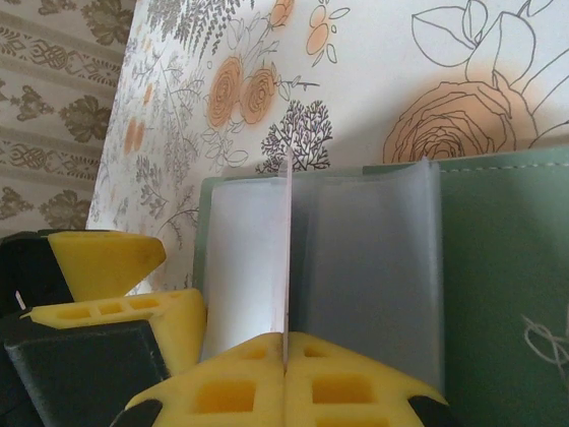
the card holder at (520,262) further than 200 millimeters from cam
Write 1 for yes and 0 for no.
0
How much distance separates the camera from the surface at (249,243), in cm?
~14.0 centimeters
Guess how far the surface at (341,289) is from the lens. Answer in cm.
~10.6 centimeters
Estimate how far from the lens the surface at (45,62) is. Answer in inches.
~20.4 inches
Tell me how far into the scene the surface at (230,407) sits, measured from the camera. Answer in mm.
~73 millimeters
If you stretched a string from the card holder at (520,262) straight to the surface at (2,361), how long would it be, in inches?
~5.2 inches
